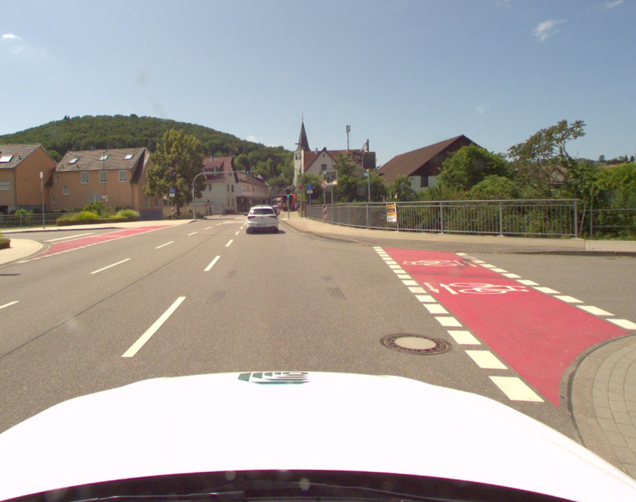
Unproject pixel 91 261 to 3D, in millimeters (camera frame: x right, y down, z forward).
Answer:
(-6808, 330, 12181)

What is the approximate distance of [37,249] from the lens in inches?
620

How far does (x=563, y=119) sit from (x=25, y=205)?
55050mm

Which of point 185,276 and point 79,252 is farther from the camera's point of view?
point 79,252

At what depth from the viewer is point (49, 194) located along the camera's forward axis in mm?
51767

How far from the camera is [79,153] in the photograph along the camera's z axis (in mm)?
55049

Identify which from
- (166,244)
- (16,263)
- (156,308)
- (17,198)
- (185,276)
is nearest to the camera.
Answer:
(156,308)

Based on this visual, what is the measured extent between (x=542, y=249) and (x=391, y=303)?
8.04 m

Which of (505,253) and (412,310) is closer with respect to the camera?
(412,310)

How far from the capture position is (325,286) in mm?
8310

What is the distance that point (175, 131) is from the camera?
50.9 m

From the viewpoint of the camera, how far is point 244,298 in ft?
24.0

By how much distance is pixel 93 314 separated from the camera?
6012mm

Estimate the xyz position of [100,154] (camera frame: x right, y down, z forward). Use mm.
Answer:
(-29794, -12936, 54403)

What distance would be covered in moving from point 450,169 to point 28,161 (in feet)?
162

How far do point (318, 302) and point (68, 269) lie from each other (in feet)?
25.2

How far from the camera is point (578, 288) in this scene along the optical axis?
27.4ft

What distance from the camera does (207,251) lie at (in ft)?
47.6

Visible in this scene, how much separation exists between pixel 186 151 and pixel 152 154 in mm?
4115

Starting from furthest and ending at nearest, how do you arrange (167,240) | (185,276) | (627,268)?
(167,240) > (627,268) > (185,276)

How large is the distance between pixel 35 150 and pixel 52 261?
48004mm

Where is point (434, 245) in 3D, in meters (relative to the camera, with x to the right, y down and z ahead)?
(3.67, -0.24, 14.72)

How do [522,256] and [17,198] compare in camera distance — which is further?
[17,198]
